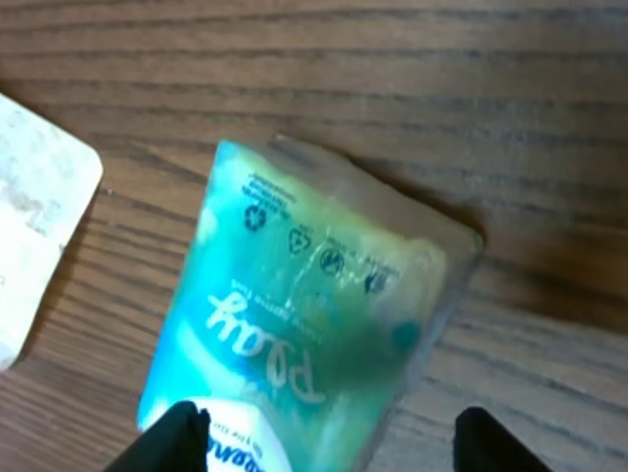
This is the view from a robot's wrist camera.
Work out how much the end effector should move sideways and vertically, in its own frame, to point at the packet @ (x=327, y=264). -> 3 mm left, then 25 mm up
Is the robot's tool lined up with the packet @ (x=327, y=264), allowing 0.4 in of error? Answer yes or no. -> No
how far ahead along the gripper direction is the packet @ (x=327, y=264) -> 14 mm
